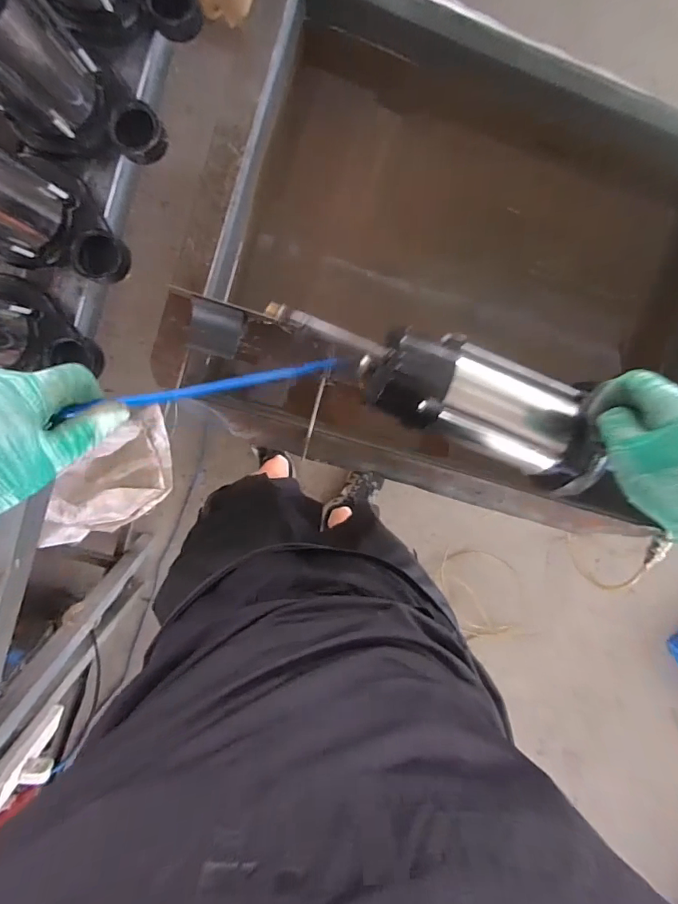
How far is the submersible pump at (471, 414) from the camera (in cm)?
46.2
